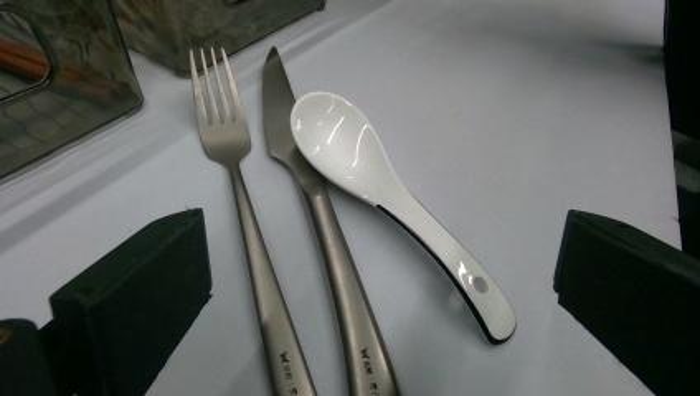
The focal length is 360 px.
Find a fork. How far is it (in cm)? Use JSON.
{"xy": [225, 136], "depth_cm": 17.9}
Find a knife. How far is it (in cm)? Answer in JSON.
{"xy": [368, 362], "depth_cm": 11.7}
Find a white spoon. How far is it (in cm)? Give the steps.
Location: (339, 144)
Opposite edges: (299, 100), (514, 314)
Span in the image = sqrt((514 - 299)**2 + (314 - 100)**2) = 303 px
Actual span ~ 13.1 cm
Distance from the camera = focal length * actual span / span in the image = 360 * 13.1 / 303 = 15.6 cm
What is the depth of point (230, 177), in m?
0.167
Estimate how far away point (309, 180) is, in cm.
16.4
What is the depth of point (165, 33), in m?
0.193
